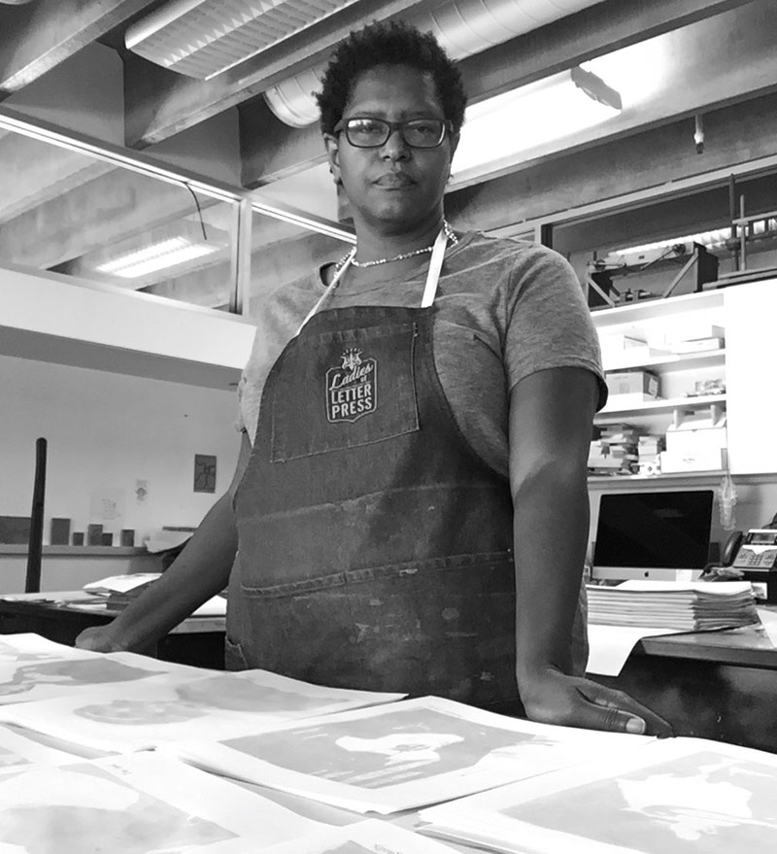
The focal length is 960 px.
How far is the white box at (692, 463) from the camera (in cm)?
451.2
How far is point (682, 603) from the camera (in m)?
1.874
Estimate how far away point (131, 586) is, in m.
1.849
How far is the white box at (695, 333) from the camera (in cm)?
464.1
